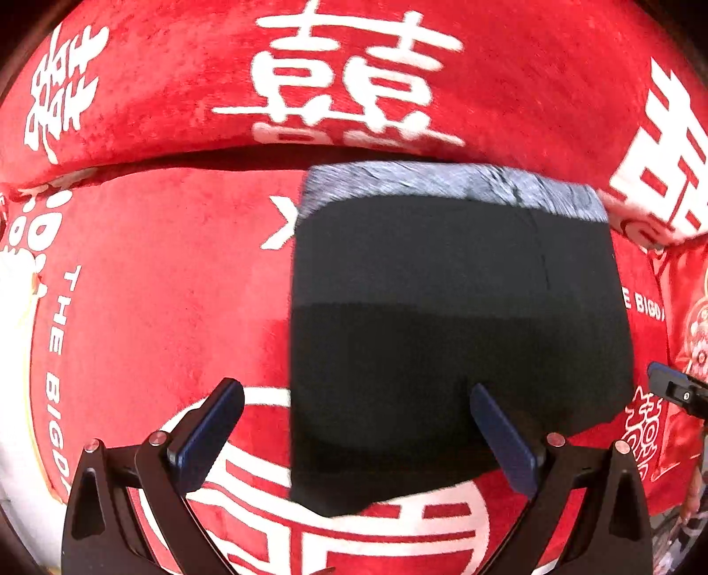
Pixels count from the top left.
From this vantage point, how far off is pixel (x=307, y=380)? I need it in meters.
0.121 metres
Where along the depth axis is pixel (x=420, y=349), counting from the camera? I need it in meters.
0.123 metres
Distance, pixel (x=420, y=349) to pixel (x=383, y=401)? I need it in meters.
0.029 metres
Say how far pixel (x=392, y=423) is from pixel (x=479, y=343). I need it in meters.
0.057 metres
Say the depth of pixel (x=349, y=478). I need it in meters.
0.112 metres
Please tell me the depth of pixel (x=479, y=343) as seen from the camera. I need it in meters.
0.124 metres
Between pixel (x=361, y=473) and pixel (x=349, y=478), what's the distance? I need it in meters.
0.006 metres
